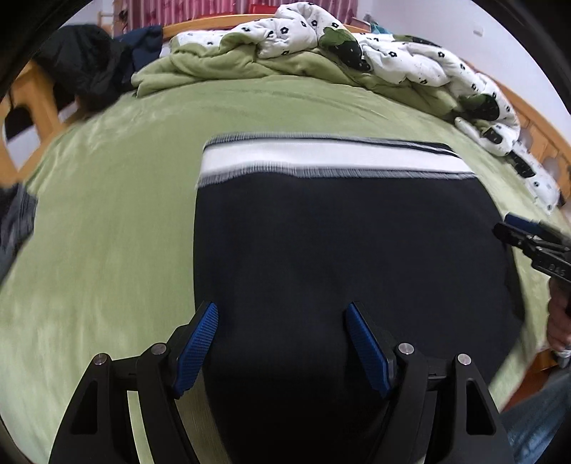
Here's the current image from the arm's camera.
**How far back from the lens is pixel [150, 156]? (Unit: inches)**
It's 9.9 in away.

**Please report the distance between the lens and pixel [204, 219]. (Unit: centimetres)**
The camera is 14.9 cm from pixel [204, 219].

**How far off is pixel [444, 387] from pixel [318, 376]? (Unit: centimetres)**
It comes to 6.1 cm.

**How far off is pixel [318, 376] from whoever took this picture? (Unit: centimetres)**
9.4 cm, roughly.

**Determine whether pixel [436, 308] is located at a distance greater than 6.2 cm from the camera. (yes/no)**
yes

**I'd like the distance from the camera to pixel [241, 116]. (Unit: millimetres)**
Close to 324 mm.

